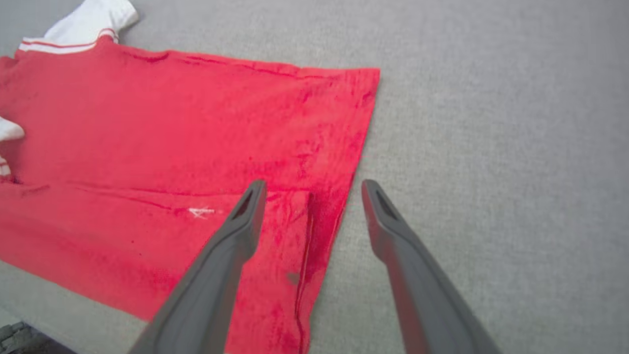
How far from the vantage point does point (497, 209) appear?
156mm

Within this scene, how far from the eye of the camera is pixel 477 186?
16.2cm

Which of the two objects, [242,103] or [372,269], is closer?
[372,269]

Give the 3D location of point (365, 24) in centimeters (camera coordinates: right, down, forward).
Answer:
(4.8, -14.4, 22.7)

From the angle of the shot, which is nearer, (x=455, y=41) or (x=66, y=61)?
(x=455, y=41)

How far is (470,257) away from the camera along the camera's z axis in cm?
14.9

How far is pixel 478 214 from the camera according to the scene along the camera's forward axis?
0.511 feet

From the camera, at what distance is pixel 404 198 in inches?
6.43

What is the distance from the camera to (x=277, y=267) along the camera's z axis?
153 millimetres

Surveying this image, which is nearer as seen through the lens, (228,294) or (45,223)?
(228,294)

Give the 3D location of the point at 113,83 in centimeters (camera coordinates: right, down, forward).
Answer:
(-20.2, -9.4, 23.3)

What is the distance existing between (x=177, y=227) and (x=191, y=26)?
0.220m

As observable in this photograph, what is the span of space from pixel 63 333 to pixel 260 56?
28.6cm

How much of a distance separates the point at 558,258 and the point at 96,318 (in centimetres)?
32.2

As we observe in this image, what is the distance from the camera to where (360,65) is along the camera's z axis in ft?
0.676

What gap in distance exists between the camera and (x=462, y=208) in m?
0.158

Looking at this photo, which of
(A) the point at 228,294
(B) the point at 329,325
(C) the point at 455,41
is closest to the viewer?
(A) the point at 228,294

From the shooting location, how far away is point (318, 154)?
0.178 metres

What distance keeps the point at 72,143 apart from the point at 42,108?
7.9 cm

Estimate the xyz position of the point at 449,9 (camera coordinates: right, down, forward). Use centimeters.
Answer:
(13.0, -16.2, 22.8)

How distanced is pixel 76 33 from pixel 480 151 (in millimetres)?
463

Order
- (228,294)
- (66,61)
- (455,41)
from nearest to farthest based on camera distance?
(228,294) < (455,41) < (66,61)

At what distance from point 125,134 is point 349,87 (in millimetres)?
198
